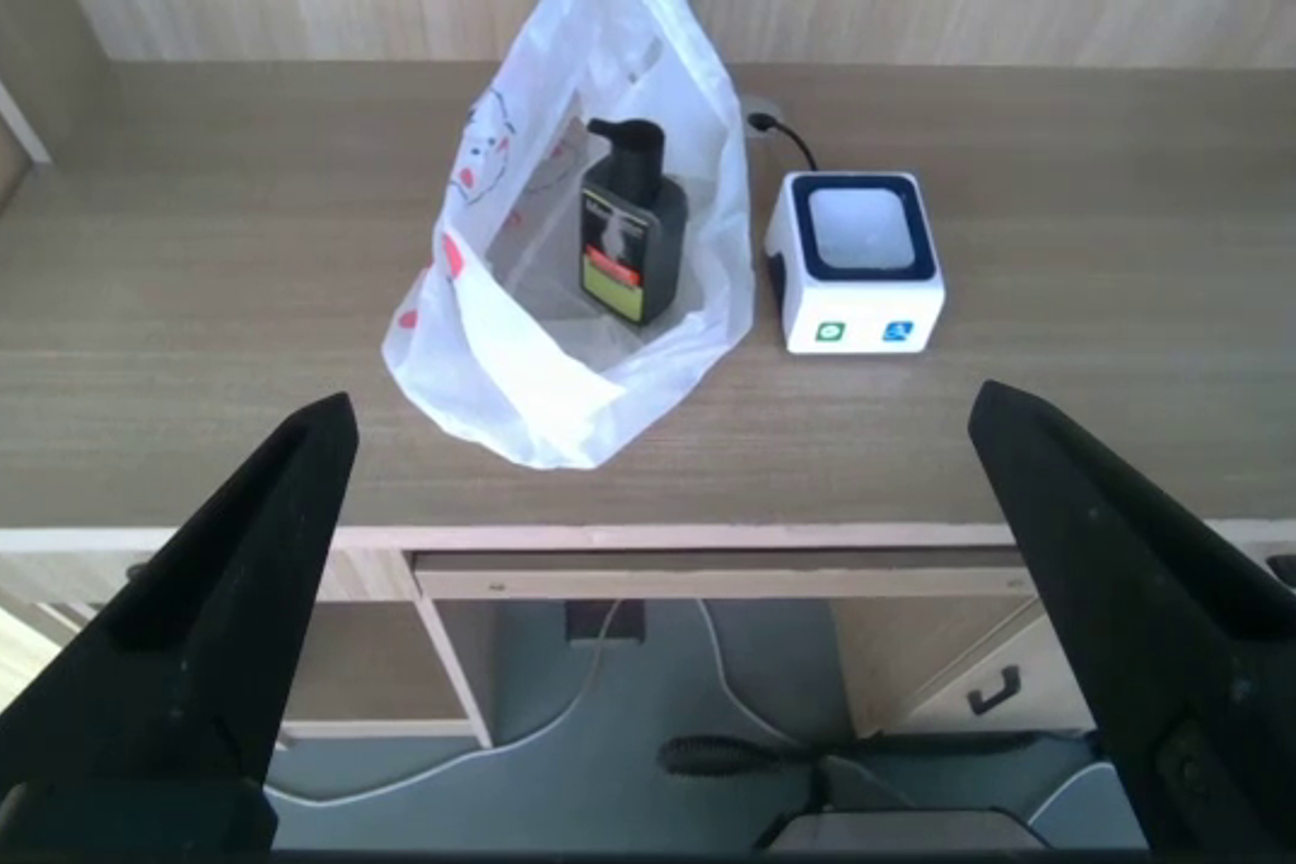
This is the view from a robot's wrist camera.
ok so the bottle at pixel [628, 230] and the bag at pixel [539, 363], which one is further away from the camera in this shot the bottle
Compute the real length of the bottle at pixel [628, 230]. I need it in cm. 12.8cm
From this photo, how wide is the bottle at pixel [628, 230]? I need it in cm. 6.3cm
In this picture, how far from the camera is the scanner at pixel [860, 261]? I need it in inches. 18.8in
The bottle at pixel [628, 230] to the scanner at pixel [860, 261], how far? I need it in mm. 143mm
